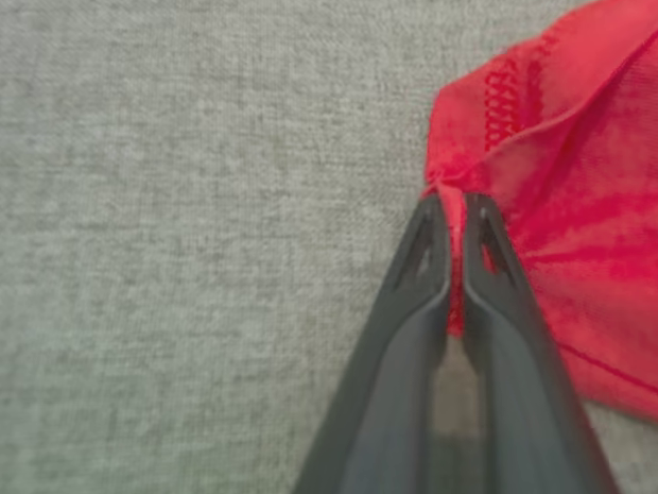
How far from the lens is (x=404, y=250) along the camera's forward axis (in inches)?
3.29

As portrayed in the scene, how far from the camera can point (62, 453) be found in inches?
3.29

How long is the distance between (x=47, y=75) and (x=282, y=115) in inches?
1.74

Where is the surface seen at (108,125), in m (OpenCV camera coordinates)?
(-0.038, -0.022, 0.097)

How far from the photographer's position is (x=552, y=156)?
0.08 meters

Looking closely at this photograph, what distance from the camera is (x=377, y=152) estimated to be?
3.54 inches

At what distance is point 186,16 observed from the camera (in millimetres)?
103

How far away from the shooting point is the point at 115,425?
0.08 meters

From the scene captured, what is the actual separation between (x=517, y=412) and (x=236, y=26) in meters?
0.09

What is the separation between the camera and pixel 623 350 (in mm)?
77

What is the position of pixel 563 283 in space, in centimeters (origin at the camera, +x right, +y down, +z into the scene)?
(3.8, 0.6, 8.0)

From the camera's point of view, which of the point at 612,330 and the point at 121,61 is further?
the point at 121,61

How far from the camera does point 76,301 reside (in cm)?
8.9

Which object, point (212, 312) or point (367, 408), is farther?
point (212, 312)

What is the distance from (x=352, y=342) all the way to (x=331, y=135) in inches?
1.41

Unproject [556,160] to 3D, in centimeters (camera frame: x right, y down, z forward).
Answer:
(3.8, -1.4, 8.1)

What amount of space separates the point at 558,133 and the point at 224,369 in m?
0.06

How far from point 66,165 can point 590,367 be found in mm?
93

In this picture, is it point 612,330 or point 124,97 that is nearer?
point 612,330

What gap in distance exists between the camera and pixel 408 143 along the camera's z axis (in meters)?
0.09

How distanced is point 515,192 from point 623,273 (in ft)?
0.07
